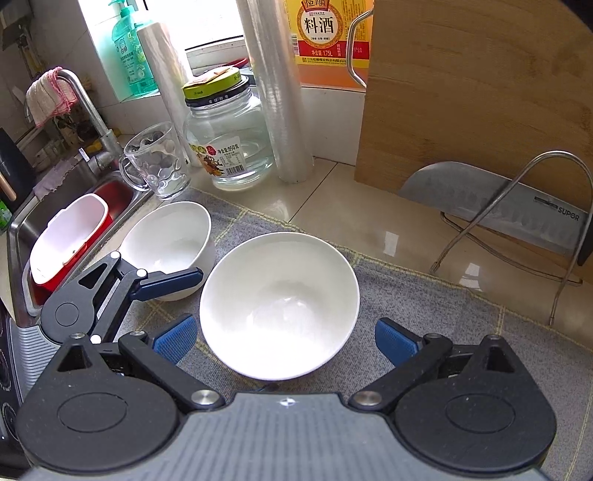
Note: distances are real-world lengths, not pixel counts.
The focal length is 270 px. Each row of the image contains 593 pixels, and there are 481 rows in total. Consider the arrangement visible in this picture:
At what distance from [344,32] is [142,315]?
363mm

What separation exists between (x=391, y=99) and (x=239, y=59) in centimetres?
36.3

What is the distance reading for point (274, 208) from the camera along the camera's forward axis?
0.317 metres

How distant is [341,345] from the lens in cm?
15.4

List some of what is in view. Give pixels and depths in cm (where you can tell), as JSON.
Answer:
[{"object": "smaller bowl", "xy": [171, 244], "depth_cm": 28.9}, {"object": "grey woven mat", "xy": [426, 296], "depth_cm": 21.4}, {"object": "sink", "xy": [54, 211]}]

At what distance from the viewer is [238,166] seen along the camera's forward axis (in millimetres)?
323

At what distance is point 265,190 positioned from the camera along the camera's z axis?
0.339m

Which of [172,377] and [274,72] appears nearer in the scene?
[172,377]

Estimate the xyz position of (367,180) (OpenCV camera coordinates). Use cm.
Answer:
(7.1, -6.5, 23.1)

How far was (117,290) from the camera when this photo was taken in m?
0.157

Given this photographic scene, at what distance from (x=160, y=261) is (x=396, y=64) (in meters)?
0.301

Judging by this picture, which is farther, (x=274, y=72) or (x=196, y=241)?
(x=196, y=241)

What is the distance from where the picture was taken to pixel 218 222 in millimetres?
315

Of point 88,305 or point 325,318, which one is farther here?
point 325,318

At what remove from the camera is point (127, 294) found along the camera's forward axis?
159 millimetres

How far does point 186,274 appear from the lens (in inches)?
7.55

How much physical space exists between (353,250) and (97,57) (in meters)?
0.736

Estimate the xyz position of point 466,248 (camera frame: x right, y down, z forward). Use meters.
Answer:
(0.179, -0.005, 0.234)
